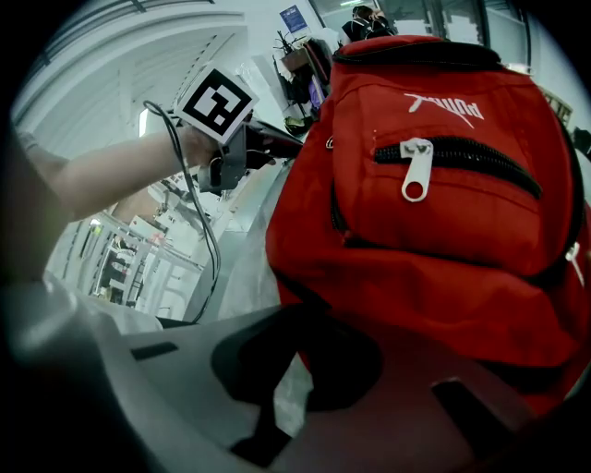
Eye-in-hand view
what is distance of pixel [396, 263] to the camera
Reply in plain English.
I'd estimate 2.6 inches.
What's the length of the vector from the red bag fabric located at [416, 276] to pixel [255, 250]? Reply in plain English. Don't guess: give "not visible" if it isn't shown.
6.4 inches
